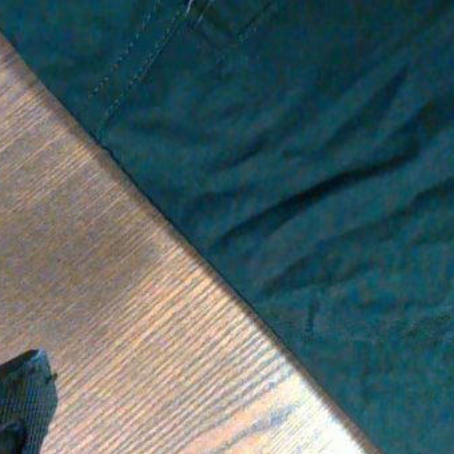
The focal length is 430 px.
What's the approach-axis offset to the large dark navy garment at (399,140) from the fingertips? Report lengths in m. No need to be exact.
0.13 m.
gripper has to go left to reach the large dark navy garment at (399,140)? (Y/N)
N.
